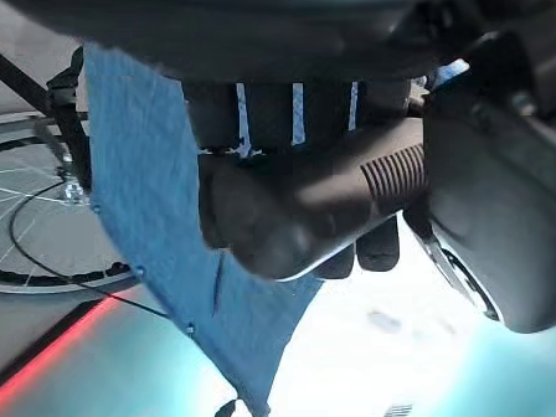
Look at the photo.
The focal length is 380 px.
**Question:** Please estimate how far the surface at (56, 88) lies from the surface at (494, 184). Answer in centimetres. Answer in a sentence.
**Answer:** The surface at (494, 184) lies at a distance from the surface at (56, 88) of about 68.9cm.

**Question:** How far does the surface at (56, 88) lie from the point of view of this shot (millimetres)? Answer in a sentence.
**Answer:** From the viewpoint of this photo, the surface at (56, 88) is 612mm away.

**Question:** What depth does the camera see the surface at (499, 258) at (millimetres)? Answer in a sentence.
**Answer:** The depth of the surface at (499, 258) is 72mm.

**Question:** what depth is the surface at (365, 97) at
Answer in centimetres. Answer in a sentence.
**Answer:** The distance from the camera to the surface at (365, 97) is 11.2cm.

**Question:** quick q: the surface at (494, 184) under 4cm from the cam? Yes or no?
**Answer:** No.

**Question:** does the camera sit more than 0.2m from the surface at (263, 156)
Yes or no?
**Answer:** No.

